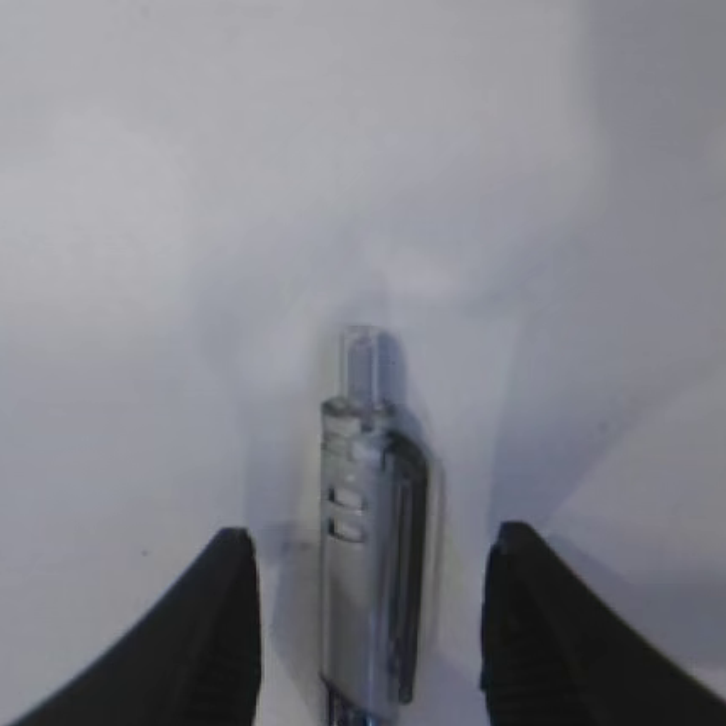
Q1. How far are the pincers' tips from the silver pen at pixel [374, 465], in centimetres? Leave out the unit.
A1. 1.3

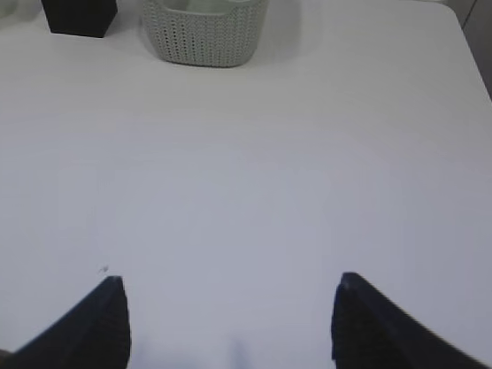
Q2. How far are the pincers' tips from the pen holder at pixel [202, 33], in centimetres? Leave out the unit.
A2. 42.8

